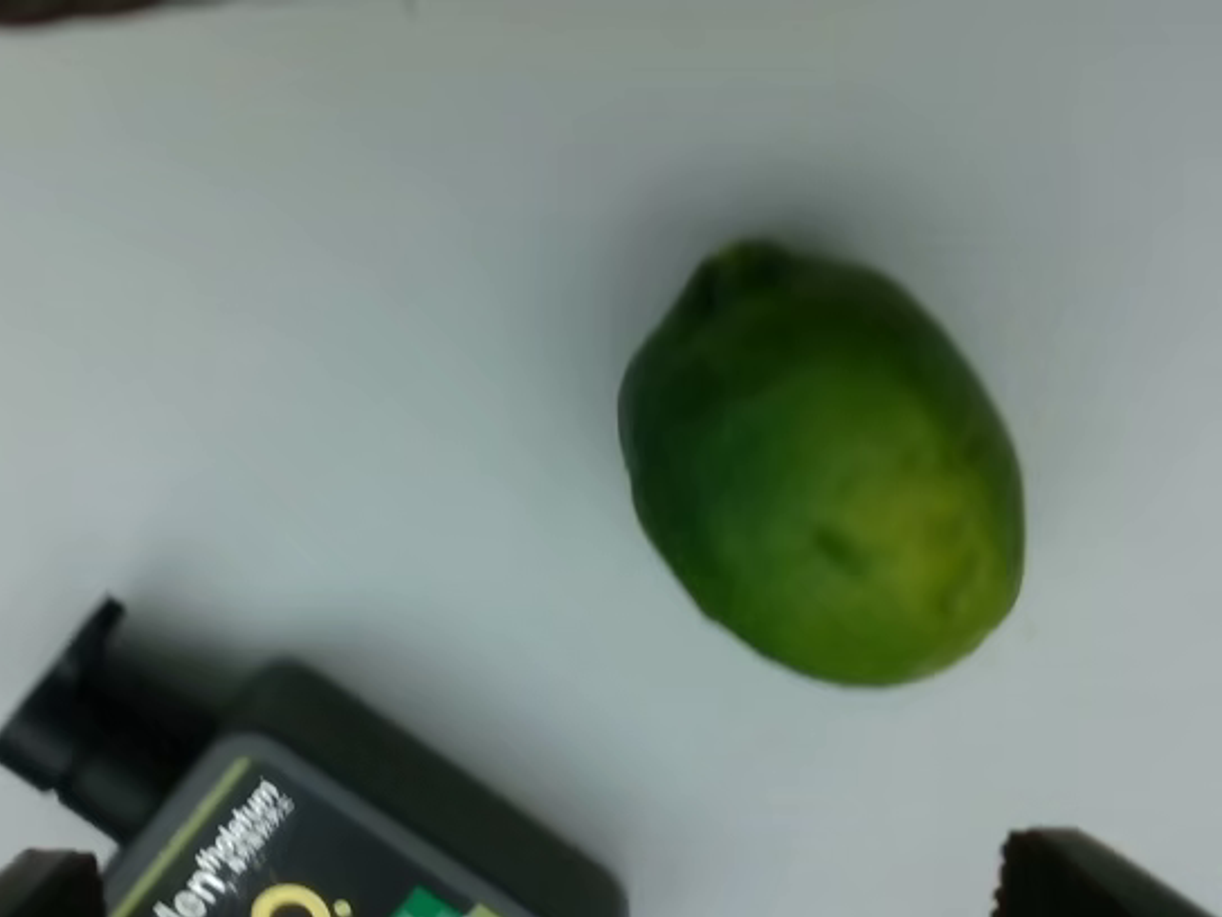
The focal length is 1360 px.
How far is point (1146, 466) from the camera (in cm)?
27.7
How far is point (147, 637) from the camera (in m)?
0.307
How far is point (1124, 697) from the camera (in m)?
0.291
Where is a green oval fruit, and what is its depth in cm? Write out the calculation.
Position in the image: (821, 455)
Opposite edges: (685, 288), (960, 655)
Span in the image = √((960 - 685)² + (655 - 288)²) = 459 px
Physical span ≈ 8.1 cm
Distance = focal length × physical span / span in the image = 1360 × 8.1 / 459 = 24.0 cm
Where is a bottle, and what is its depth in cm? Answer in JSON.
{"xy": [315, 877], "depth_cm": 27.9}
